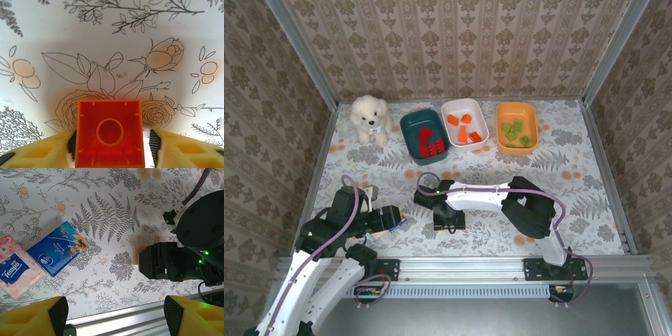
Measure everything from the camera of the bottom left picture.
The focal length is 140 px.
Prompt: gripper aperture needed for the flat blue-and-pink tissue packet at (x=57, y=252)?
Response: Around 5.1 cm across.

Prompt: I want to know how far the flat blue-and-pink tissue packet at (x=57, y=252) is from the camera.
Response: The flat blue-and-pink tissue packet at (x=57, y=252) sits about 20.3 cm away.

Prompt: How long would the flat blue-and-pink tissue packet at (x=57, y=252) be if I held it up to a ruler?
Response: I'd guess 7.3 cm.

